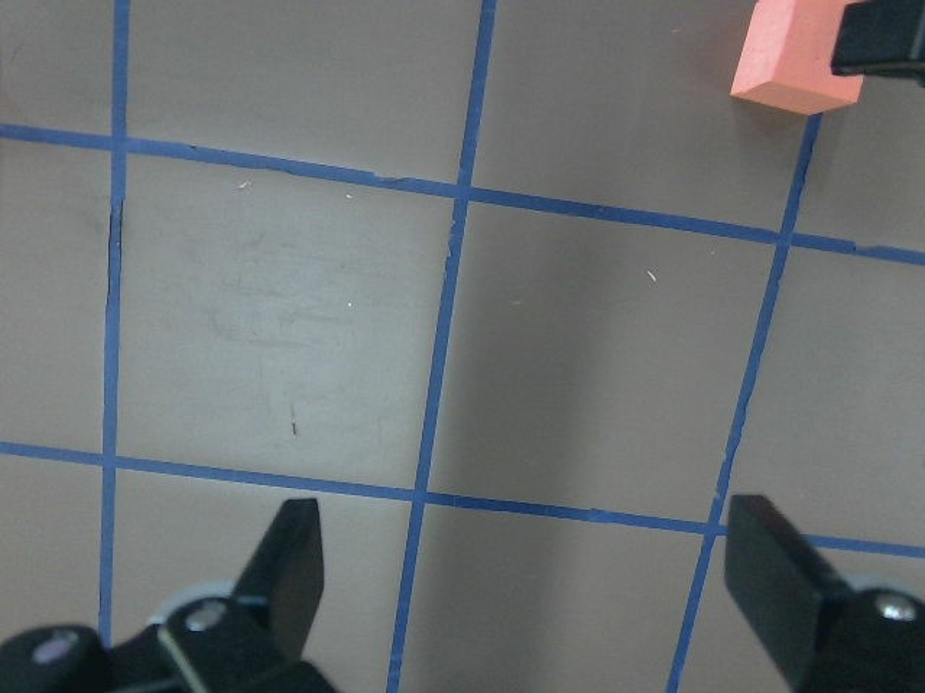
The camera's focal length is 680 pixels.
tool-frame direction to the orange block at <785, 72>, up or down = up
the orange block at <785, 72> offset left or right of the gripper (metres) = 0.173 to the right
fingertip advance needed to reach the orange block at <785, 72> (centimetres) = 29.7
